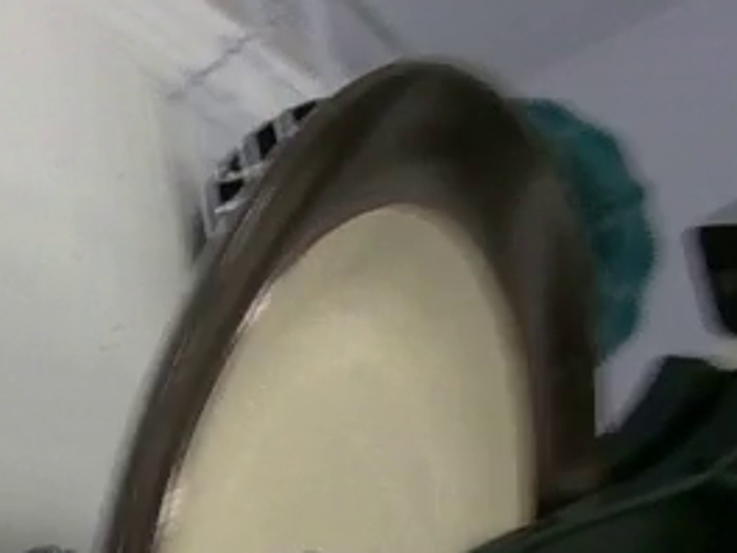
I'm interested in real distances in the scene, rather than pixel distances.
Measured point to point, the spot at (x=554, y=509) and the spot at (x=230, y=520) are 15.0 centimeters apart.
Looking through the camera, the spot at (x=60, y=23) is about 56.7 centimeters away.
The estimated distance from the spot at (x=96, y=62) to the spot at (x=249, y=372) is 43.8 centimeters.
The straight-line distance between the spot at (x=60, y=23) and the spot at (x=23, y=518) is 28.1 centimeters.
The depth at the spot at (x=249, y=372) is 18.4 centimeters.
Of the spot at (x=96, y=62) and the spot at (x=565, y=397), the camera is farther from the spot at (x=96, y=62).
Out of the spot at (x=554, y=509) and the spot at (x=23, y=518), closest to the camera is the spot at (x=554, y=509).
